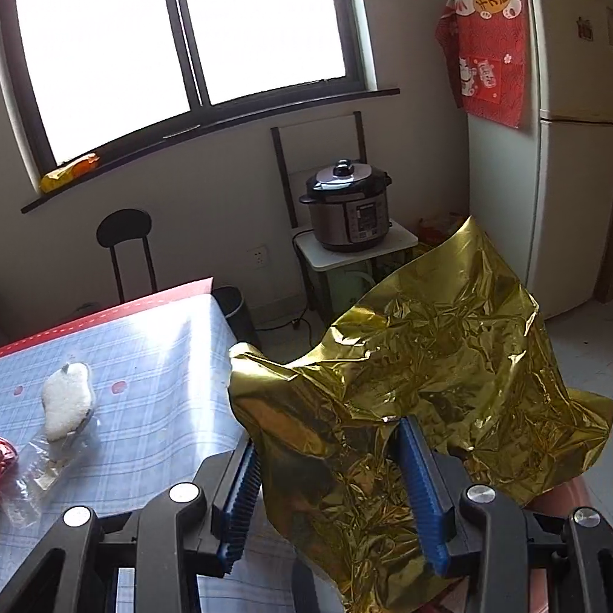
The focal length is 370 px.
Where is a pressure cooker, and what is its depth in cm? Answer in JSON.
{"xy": [348, 204], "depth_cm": 112.2}
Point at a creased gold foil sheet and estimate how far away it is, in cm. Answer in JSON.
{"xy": [416, 373], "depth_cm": 13.2}
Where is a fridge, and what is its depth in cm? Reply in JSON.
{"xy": [561, 125], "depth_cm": 90.1}
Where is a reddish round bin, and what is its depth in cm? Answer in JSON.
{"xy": [581, 497], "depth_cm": 27.3}
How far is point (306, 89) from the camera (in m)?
1.33
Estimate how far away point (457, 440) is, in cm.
12.4
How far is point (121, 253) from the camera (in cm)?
129.6
